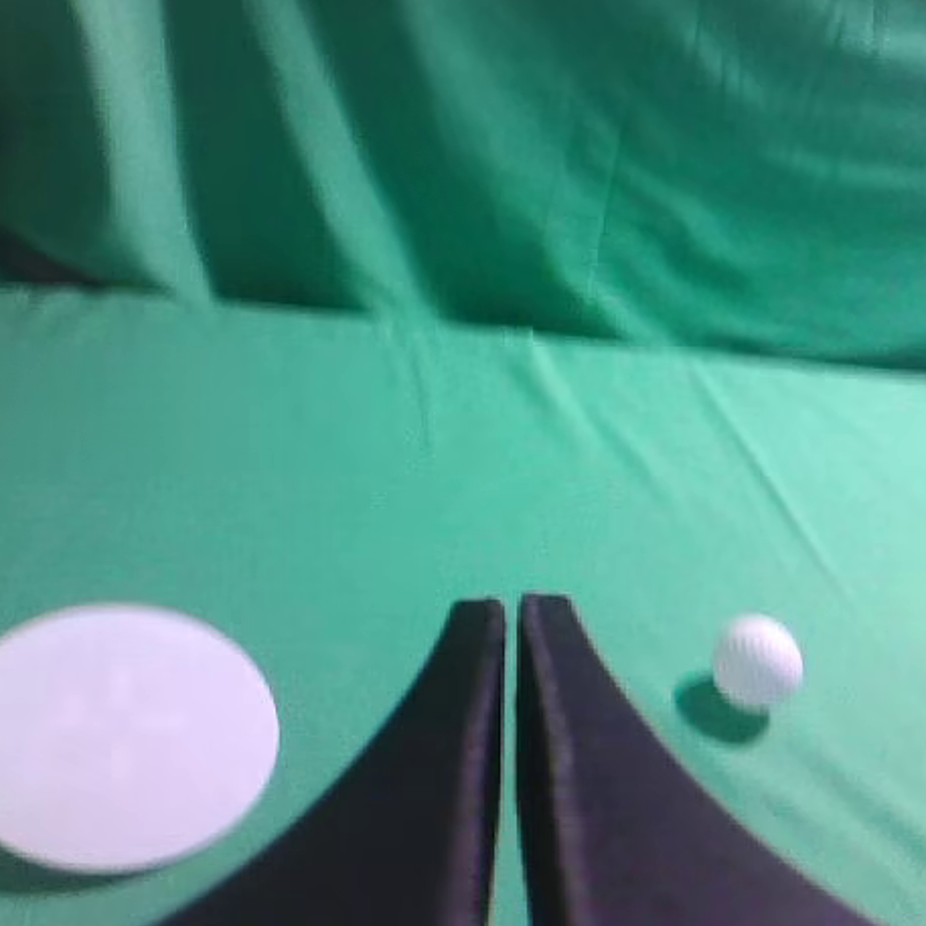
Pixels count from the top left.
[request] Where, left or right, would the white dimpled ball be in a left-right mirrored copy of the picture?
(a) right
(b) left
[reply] b
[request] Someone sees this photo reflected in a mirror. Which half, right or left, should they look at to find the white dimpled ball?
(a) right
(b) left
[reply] b
